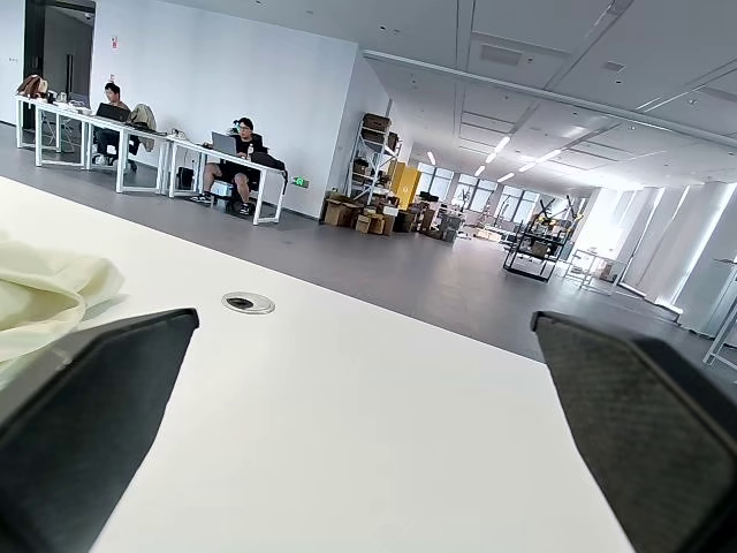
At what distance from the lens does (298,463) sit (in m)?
0.206

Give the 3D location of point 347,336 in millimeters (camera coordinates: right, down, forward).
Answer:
(-22, 46, 388)

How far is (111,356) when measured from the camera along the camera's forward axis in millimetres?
64

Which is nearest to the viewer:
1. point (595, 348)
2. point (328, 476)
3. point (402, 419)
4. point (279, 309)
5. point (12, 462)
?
point (12, 462)

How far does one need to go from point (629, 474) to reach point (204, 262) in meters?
0.520

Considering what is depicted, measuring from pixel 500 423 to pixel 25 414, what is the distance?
0.319m

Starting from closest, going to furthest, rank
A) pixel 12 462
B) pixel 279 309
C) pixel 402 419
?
pixel 12 462, pixel 402 419, pixel 279 309

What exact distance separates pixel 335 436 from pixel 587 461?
0.602 feet

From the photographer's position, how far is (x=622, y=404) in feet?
0.215

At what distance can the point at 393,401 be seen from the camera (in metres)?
0.294

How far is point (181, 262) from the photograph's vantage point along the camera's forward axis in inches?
18.58

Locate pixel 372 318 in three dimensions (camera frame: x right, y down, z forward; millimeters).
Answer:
(8, 30, 462)

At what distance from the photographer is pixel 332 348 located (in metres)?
0.352

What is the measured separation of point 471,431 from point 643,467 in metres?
0.239

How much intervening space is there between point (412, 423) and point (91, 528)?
23.5cm

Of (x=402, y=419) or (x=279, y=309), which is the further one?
(x=279, y=309)

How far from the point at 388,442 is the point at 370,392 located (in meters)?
0.057

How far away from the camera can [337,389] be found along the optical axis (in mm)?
287

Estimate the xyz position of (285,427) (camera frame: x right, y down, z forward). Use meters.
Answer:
(-0.054, 0.087, 0.231)

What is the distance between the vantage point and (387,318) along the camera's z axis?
0.477 metres

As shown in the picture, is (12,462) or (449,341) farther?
(449,341)

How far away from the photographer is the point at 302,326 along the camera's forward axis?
1.257 ft
